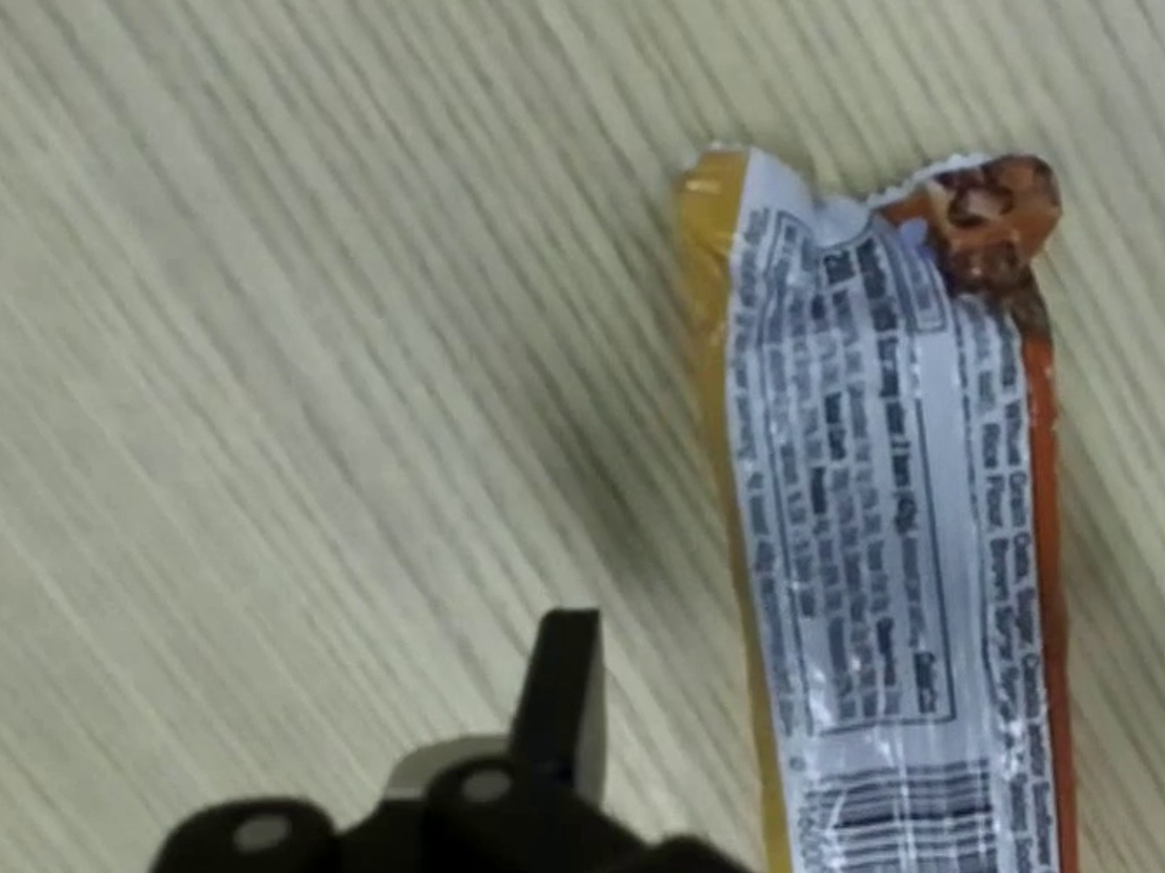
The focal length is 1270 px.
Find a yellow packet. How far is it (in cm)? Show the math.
Pixel: (870, 326)
Endpoints: (732, 548), (1057, 538)
Span in the image = √((1057 - 732)² + (548 - 538)²) = 325 px
True span ≈ 4.5 cm
Distance = focal length · true span / span in the image = 1270 · 4.5 / 325 = 17.6 cm
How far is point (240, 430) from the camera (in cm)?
18.5
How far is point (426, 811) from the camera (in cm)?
11.3
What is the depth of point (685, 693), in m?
0.20
